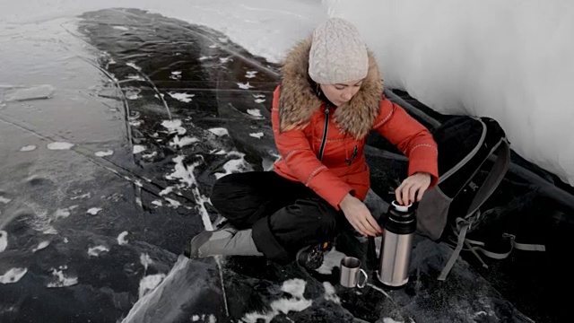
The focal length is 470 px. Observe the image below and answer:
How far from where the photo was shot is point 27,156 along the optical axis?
11.1 ft

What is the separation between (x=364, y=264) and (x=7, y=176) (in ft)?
7.95

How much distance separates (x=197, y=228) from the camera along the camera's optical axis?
2.71 m

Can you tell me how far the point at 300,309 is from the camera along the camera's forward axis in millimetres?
2152

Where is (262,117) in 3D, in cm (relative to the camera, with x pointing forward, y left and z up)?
(418, 22, 39)

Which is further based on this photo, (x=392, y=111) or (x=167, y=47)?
(x=167, y=47)

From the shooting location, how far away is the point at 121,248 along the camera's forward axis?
8.25 feet

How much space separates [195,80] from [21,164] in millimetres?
2202

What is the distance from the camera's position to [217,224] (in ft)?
8.99

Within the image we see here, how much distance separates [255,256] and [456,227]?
3.52 feet

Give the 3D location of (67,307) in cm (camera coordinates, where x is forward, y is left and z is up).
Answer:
(213, 100, -67)

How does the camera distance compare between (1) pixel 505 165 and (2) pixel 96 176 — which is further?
(2) pixel 96 176

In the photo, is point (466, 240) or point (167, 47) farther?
point (167, 47)

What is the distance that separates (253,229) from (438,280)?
964 mm

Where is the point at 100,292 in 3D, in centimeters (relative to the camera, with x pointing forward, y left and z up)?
(221, 89, -62)

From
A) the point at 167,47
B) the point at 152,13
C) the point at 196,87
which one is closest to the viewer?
the point at 196,87

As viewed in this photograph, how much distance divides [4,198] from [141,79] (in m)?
2.42

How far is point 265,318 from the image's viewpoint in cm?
210

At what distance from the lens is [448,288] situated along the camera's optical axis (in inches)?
90.4

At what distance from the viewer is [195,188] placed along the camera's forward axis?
3.08 m

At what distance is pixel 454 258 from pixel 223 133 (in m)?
2.17

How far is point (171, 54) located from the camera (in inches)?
237

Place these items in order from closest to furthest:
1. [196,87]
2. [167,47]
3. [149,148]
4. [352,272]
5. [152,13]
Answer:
[352,272]
[149,148]
[196,87]
[167,47]
[152,13]
